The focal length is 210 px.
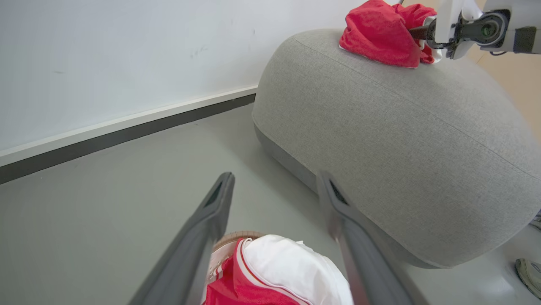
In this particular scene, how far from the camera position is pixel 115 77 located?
1.374ft

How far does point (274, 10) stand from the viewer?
618 millimetres

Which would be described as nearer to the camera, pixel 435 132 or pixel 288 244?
pixel 288 244

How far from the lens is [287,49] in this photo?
42.3 centimetres

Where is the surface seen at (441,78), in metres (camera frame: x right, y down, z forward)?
(0.311, -0.153, 0.362)

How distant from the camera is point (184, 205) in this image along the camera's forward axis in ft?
1.474

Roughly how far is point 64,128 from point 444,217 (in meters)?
0.731

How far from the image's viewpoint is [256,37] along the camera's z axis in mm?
633

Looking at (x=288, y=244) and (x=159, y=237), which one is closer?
(x=288, y=244)

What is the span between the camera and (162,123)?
57.0 centimetres

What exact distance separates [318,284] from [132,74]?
53.5 cm

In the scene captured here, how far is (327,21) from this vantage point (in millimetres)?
842

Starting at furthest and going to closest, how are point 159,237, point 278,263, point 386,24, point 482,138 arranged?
point 159,237, point 386,24, point 482,138, point 278,263

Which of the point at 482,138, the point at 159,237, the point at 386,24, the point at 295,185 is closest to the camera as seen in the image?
the point at 482,138

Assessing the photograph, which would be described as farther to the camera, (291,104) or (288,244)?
(291,104)

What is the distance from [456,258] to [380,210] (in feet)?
0.491

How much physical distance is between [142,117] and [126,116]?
33 mm

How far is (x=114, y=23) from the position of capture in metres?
0.362

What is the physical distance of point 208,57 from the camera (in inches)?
21.83

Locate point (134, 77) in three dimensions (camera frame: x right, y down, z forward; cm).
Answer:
(-30.4, -19.0, 44.7)

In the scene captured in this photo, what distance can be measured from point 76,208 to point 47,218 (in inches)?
1.78

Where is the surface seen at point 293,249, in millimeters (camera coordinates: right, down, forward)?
(30, 114, 268)

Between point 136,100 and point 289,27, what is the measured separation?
1.814 feet
